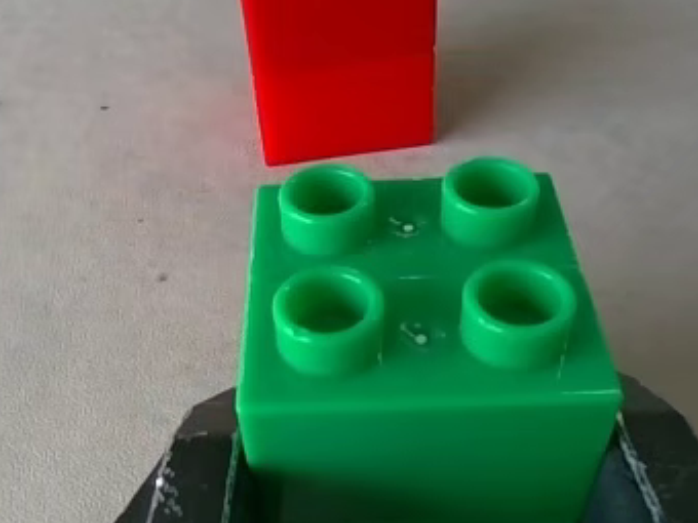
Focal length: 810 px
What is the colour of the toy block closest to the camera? Green.
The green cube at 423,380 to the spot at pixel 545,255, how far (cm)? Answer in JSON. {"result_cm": 1.9}
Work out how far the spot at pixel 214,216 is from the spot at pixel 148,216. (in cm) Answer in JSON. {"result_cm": 1.2}
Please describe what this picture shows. The picture shows a green toy block with four round studs between dark gripper fingers, with a red block standing beyond it on a pale greyish surface.
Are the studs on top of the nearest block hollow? Yes, they are hollow.
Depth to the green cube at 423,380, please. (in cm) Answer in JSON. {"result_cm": 7.0}
